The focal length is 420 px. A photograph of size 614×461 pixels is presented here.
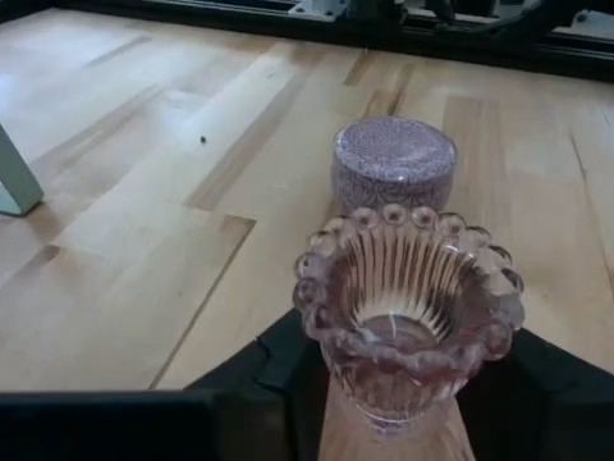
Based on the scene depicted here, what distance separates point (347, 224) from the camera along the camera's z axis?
85mm

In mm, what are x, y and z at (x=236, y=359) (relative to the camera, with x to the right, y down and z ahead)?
(-11, 21, 69)

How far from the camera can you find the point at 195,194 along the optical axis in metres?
0.236

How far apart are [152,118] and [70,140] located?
5.3 cm

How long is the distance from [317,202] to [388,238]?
0.470 ft

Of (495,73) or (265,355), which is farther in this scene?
(495,73)

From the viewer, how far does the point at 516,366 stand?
64 mm

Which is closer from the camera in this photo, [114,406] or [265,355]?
[114,406]

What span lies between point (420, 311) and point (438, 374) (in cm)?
2.9

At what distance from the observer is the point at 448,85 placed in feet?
1.149

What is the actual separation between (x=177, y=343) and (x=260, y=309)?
0.034 m

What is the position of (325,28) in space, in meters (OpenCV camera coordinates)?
(0.020, -0.203, 0.418)

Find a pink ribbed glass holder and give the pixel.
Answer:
(404, 314)

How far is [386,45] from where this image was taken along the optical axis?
1.335ft

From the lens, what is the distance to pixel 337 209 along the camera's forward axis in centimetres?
22.3

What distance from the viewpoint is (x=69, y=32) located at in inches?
17.22

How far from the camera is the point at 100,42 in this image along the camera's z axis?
418 millimetres

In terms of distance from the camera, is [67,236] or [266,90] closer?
[67,236]
